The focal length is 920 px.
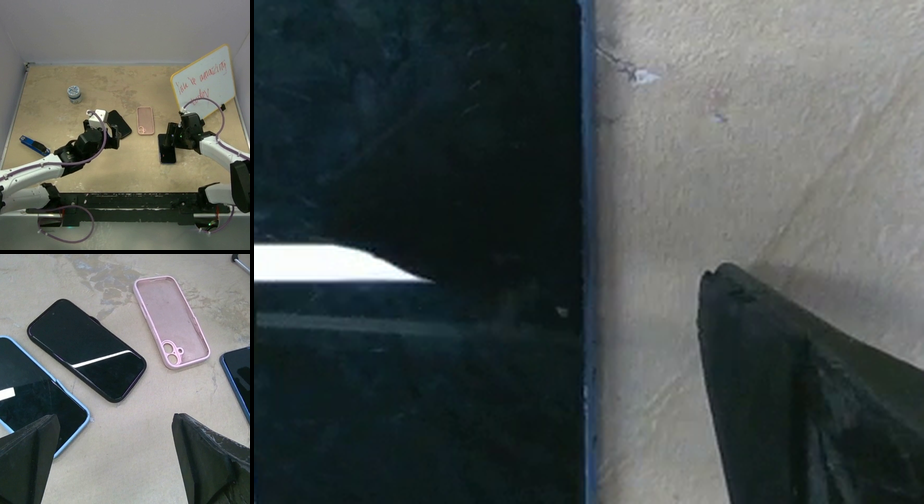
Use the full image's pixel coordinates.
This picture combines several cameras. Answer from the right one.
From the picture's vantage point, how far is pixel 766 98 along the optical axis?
147mm

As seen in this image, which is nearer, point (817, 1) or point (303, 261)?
point (817, 1)

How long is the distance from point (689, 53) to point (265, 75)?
0.236 feet

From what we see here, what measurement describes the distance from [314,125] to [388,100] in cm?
1.5

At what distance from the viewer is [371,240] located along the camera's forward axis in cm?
16.1

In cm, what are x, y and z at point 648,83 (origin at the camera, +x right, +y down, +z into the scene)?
(0.9, -2.7, 14.9)

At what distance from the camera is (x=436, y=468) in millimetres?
178

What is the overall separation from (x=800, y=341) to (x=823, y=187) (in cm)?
4.7

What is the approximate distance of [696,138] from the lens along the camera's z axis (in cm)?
15.1

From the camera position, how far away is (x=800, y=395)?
0.350ft

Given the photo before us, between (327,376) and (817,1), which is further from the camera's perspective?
(327,376)

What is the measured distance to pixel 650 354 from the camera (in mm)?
169

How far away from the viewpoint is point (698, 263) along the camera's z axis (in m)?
0.160

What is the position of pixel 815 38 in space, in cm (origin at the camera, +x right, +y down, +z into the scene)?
(3.4, -3.2, 14.2)

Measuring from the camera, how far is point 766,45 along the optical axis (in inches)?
5.64
